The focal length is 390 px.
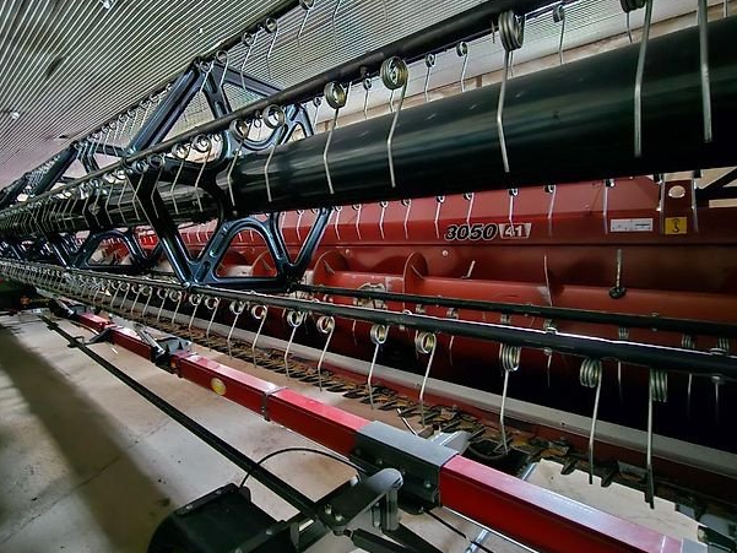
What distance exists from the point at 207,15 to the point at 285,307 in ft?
7.72

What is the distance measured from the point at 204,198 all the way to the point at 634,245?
1937mm

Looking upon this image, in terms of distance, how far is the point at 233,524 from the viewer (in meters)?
0.93

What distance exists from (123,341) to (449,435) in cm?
176

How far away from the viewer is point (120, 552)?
1.41 metres

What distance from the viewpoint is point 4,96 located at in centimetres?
362

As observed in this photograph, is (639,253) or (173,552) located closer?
(173,552)

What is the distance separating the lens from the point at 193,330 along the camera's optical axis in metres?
2.16

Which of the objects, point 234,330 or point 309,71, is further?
point 309,71

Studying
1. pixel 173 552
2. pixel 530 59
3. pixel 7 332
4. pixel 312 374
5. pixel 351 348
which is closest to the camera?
pixel 173 552

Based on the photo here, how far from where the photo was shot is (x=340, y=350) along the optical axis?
89.7 inches

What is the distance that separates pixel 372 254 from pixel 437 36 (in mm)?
2098

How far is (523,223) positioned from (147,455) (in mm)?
2335

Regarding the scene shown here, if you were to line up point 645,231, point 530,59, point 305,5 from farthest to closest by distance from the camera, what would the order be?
point 530,59, point 645,231, point 305,5

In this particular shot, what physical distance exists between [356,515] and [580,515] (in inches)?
16.4

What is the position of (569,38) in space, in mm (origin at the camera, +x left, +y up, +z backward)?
(-1529, 1857, -3054)

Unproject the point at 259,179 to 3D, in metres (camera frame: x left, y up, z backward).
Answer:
(0.37, 0.33, -1.25)

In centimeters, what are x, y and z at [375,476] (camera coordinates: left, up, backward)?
(-1, -46, -95)

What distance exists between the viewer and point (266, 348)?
1.84 m

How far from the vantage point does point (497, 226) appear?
2.28 m

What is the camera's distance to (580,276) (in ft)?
6.77

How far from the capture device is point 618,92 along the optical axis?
66 centimetres

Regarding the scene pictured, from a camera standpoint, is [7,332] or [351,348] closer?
[351,348]
